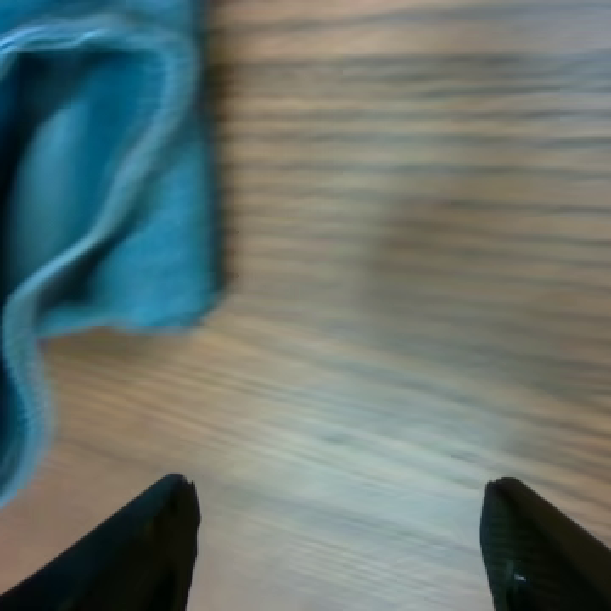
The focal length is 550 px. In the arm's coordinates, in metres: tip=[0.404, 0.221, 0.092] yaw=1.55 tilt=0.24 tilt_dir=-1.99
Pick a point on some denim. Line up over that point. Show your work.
Denim: at (9, 228)
Spot straight below the gripper: (404, 314)
Offset right in the picture ≈ -0.149 m
Offset up in the picture ≈ 0.023 m
Picture right, in the arm's axes = (cos(yaw), sin(yaw)) = (cos(1.55), sin(1.55)) = (0.021, 1.000)
Picture up, in the arm's axes = (-sin(yaw), cos(yaw)) = (-1.000, 0.021)
Move = offset right · picture right + offset up · picture up = -0.149 · (0.021, 1.000) + 0.023 · (-1.000, 0.021) = (-0.026, -0.149) m
Target = tip + move = (0.404, 0.221) + (-0.026, -0.149) = (0.378, 0.072) m
Length of the move = √((-0.026)² + (-0.149)²) = 0.151 m
Lined up before moving (within 0.02 m)? 0.151 ≥ 0.02, so no
